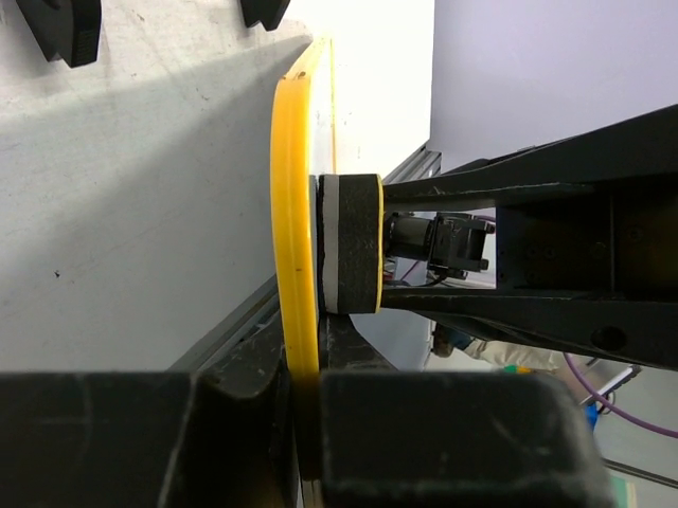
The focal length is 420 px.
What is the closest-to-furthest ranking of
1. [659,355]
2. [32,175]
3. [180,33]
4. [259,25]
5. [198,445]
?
[198,445] < [659,355] < [32,175] < [180,33] < [259,25]

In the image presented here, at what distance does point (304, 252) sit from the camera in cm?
7.6

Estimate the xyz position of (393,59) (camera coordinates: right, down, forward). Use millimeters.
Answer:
(82, -259, 541)

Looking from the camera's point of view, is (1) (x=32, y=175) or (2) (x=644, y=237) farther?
(1) (x=32, y=175)

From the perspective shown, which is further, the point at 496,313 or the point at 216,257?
the point at 216,257

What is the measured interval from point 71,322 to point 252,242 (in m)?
0.150

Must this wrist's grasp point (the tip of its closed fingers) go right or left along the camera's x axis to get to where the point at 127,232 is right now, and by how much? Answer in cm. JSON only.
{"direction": "left", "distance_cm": 10.8}

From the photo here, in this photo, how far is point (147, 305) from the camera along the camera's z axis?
9.87 inches

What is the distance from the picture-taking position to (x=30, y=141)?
17.9 cm

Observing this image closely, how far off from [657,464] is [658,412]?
310 millimetres

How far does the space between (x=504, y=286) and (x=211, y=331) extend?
21.3 centimetres

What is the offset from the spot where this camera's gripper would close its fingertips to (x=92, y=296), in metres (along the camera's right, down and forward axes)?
(-0.120, 0.004, 0.068)

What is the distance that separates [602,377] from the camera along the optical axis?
2.757 feet

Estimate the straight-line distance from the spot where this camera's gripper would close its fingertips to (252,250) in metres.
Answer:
0.198

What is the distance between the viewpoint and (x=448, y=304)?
0.444 feet

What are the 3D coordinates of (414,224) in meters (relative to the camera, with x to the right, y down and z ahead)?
(0.118, -0.047, 0.590)

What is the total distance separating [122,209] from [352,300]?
165 millimetres

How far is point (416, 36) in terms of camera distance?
60.8 cm

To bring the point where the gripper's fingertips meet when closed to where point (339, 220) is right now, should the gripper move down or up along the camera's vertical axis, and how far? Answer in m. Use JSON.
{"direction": "up", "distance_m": 0.027}

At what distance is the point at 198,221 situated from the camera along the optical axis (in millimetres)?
278

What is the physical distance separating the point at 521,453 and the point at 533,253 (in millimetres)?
154

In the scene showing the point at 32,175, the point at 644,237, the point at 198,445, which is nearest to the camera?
the point at 198,445

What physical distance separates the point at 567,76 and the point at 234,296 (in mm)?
650

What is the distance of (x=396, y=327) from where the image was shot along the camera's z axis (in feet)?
2.570

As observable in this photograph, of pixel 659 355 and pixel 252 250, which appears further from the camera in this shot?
pixel 252 250

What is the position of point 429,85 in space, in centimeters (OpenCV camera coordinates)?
(16.9, -29.6, 70.9)

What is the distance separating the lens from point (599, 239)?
14.6cm
